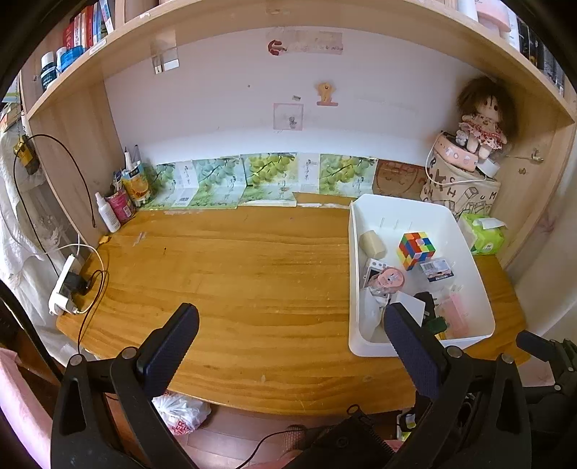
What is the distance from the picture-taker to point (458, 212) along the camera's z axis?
0.450m

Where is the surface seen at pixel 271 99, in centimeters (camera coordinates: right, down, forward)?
(-4.3, -33.8, 44.7)

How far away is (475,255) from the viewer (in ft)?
1.361

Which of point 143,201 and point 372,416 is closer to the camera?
point 372,416

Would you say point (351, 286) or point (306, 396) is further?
point (351, 286)

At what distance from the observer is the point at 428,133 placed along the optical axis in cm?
45.2

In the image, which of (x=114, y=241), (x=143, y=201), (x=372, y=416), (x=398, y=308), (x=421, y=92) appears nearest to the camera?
(x=398, y=308)

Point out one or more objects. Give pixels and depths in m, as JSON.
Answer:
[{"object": "cup", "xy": [121, 206], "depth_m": 0.516}, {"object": "wooden desk", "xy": [234, 274], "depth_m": 0.414}, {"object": "colour cube", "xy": [415, 250], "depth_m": 0.369}, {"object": "white bin", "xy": [355, 253], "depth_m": 0.333}]

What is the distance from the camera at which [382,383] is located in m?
0.262

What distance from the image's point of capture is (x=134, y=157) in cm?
53.3

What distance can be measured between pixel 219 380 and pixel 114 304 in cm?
29.1

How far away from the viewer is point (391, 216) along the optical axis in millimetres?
459

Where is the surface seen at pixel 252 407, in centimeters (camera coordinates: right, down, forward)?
(-5.2, 23.4, 24.6)

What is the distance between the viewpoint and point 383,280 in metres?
0.341

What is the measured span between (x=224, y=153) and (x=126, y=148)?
1.173ft

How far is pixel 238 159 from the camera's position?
565mm

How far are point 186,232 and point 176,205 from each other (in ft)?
0.481

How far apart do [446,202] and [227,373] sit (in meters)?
0.590
